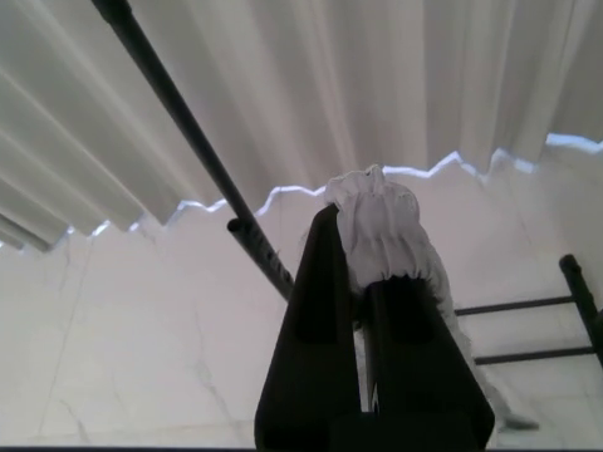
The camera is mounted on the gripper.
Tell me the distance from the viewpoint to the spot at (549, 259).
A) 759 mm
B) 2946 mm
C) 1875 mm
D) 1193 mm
D)
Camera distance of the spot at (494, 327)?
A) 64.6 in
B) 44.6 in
B)
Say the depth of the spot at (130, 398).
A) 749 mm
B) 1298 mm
B)
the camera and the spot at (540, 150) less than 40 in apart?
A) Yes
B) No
B)
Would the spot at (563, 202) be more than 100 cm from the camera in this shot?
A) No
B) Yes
B)
